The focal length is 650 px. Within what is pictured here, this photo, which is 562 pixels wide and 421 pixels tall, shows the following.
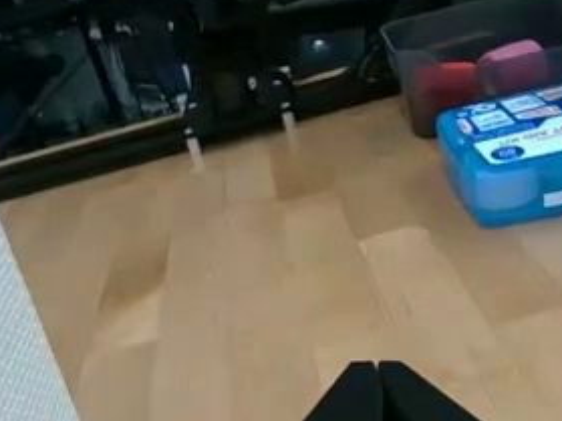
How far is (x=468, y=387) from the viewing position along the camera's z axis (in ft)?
0.81

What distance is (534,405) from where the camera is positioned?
228mm

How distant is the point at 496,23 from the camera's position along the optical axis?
1.876 ft

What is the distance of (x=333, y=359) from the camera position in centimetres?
28.7
